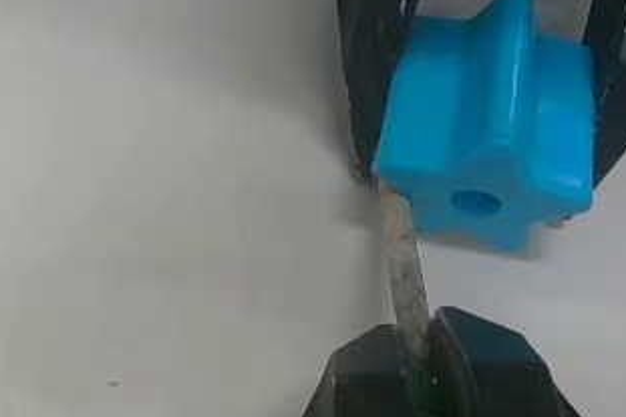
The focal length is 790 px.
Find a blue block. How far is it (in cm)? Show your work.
Position in the image: (486, 140)
Opposite edges: (388, 94), (595, 137)
Size in pixels = √((595 − 388)² + (137 − 94)²) = 211 px
Actual size ≈ 3.2 cm
Distance = focal length × actual size / size in pixels = 790 × 3.2 / 211 = 12.0 cm
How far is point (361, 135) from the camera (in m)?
0.126
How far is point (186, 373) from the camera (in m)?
0.118
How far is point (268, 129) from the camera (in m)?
0.139
